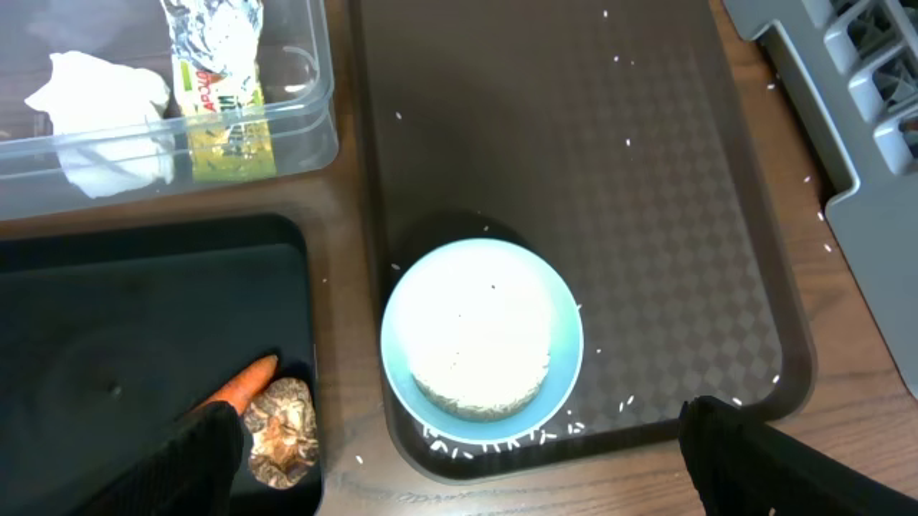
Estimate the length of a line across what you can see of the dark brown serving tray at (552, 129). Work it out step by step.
True size ≈ 30.8 cm
Opposite edges: (370, 244), (769, 205)
Apparent size = √((769 - 370)² + (244 - 205)²) = 401 px
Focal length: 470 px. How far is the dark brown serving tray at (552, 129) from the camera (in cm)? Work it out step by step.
Depth = focal length · true size / apparent size = 470 · 30.8 / 401 = 36.1 cm
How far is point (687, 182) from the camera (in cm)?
35.9
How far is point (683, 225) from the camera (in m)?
0.350
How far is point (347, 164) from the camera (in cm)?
34.0
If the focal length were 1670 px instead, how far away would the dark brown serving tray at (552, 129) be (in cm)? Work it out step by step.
Depth = focal length · true size / apparent size = 1670 · 30.8 / 401 = 128.3 cm
